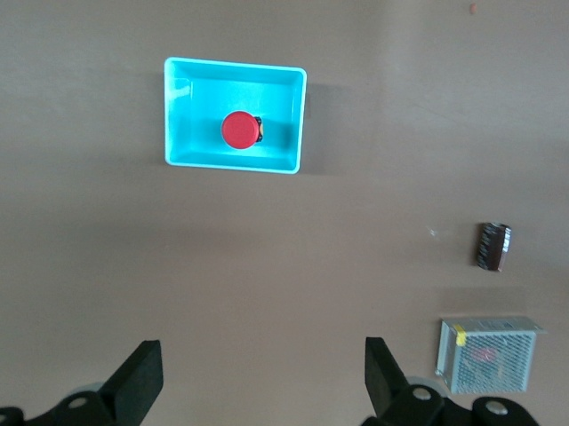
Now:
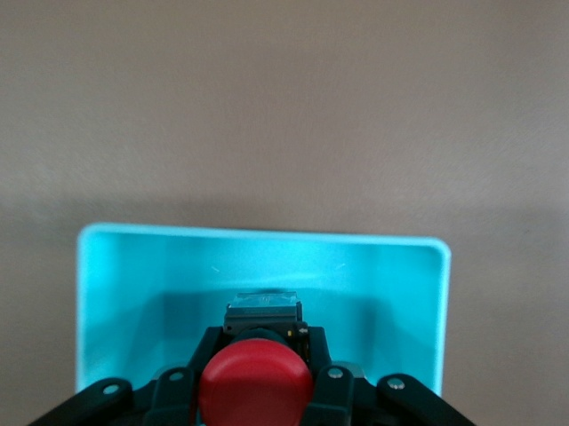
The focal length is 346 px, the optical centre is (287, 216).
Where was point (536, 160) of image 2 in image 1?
[374, 46]
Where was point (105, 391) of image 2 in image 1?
on the gripper
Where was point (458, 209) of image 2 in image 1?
[334, 70]
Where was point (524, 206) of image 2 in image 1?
[367, 70]
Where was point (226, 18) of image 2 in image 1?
out of view
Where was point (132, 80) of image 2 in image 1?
out of view
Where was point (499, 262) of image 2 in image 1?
[353, 98]
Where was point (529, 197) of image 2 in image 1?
[369, 65]
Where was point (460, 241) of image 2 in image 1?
[334, 87]
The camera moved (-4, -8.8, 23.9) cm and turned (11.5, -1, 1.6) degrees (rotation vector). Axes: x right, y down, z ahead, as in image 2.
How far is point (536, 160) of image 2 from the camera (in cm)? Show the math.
Match in image 1: (374, 46)
Lens distortion: small
Without the rotation = (374, 46) rotated by (-11.5, 1, -1.6) degrees = (370, 123)
Disparity in x = 370 - 536 = -166 px
Pixels from centre = 370 - 287 = 83 px
Depth = (focal length · move right - pixels from centre · move ahead) / disparity = (346 · (-4) - 83 · 23.9) / (-166) = (-1384 - 1983.7) / (-166) = -3367.7 / (-166) = 20.3 cm
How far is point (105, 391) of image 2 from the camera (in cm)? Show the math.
Match in image 1: it moves with the camera, so can't triangulate
Depth by eye ≈ 10.6 cm
